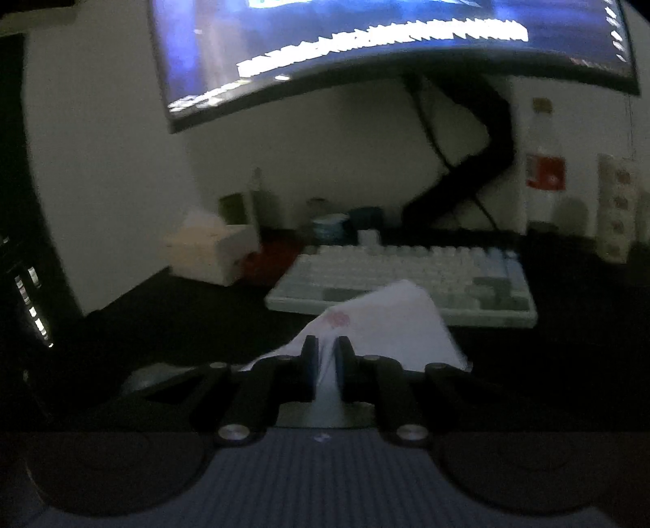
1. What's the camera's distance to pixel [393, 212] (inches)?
It's about 22.4 in away.
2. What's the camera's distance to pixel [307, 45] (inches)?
It's about 10.2 in away.
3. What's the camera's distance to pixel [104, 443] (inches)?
It's about 1.7 in away.
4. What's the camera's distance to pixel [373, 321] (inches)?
It's about 5.9 in away.
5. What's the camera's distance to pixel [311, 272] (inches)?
It's about 15.4 in away.
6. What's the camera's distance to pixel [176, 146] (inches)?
It's about 26.7 in away.
